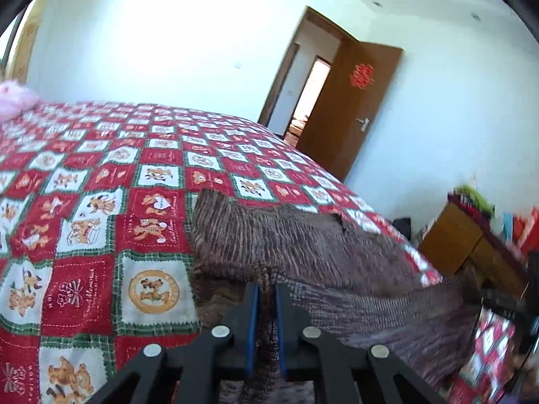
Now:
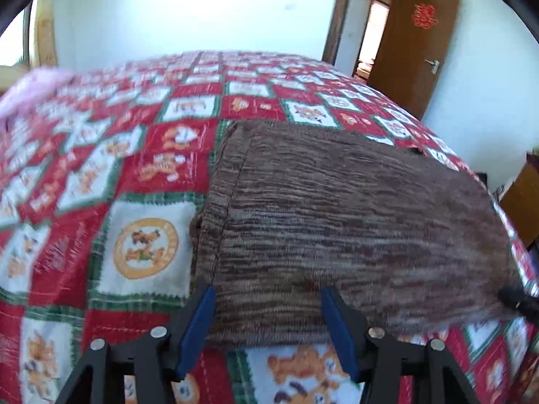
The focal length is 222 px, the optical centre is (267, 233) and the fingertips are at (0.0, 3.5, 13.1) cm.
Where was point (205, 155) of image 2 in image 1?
[181, 223]
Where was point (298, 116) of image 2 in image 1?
[243, 191]
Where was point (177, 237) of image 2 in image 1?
[177, 285]
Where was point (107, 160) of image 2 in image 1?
[97, 216]
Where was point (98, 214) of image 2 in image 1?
[105, 262]
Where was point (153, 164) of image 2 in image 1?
[141, 226]
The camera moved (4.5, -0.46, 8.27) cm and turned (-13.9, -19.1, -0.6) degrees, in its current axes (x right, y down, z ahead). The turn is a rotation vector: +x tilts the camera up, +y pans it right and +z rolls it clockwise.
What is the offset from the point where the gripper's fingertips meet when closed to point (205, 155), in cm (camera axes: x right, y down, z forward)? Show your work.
Match in image 1: (181, 223)
Lens distortion: small
Without the rotation = (181, 223) rotated by (13.9, 19.1, 0.6) degrees = (258, 169)
Disparity in x = 258 - 205 = 53 px
Pixels from centre = 258 - 267 = -9 px
Depth = (focal length · move right - pixels from centre · move ahead) / disparity = (222 · 4.5 - (-9) · 8.27) / 53 = (999 - (-74.43)) / 53 = 1073.43 / 53 = 20.3 cm
Right of the camera ≈ -6.0 cm
Down from the camera ≈ -7.6 cm
From the fingertips = (right, down, depth) - fingertips = (-6.0, -7.6, 20.3) - (0.0, 3.5, 13.1) = (-6.0, -11.1, 7.2) cm
Would the fingertips close on that exact spot? no
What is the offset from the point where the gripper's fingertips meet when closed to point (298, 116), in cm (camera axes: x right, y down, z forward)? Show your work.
Match in image 1: (243, 191)
Lens distortion: too large to triangulate
Estimated depth ≈ 29.5 cm
Right of the camera ≈ 4.6 cm
Down from the camera ≈ -17.3 cm
From the fingertips = (right, down, depth) - fingertips = (4.6, -17.3, 29.5) - (0.0, 3.5, 13.1) = (4.6, -20.8, 16.4) cm
Would the fingertips close on that exact spot? no
